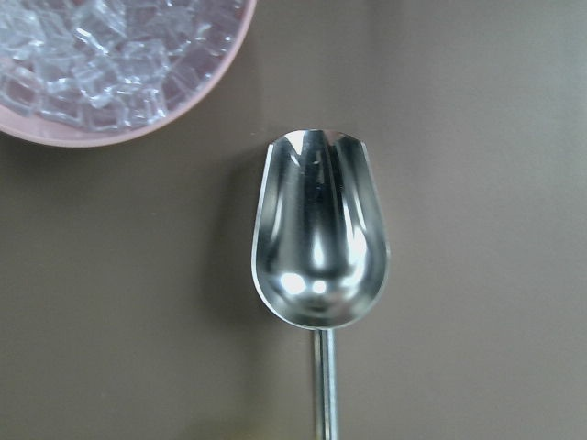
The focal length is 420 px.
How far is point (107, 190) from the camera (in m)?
0.332
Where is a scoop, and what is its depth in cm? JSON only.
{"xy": [321, 252], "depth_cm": 32.5}
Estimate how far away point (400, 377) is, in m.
0.363
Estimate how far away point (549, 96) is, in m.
0.338
